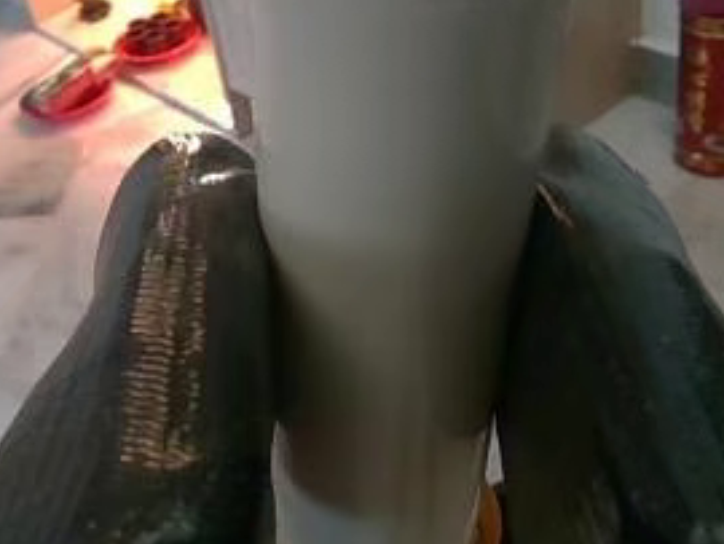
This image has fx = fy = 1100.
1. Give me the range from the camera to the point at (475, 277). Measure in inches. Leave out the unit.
3.2
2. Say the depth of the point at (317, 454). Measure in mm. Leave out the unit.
92
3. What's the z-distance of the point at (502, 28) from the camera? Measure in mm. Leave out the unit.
67
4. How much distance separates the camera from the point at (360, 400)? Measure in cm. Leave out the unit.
8.7
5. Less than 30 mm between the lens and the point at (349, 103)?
no
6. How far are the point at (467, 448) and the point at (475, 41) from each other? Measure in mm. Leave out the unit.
42
